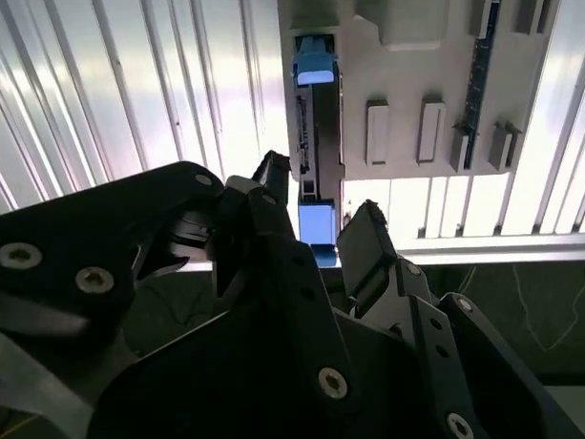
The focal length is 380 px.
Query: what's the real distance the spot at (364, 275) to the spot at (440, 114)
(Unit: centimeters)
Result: 24.3 centimeters
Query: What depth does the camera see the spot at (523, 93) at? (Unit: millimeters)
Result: 316 millimeters
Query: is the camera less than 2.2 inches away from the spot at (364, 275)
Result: no
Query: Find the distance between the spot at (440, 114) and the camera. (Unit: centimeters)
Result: 31.9 centimeters
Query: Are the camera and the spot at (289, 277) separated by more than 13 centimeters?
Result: no
